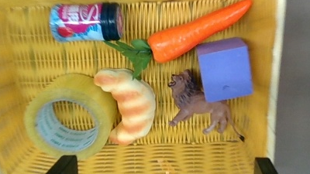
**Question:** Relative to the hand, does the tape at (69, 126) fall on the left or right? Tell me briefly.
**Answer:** Confirmed: left.

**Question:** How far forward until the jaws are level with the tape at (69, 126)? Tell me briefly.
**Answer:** Close to 28.1 cm.

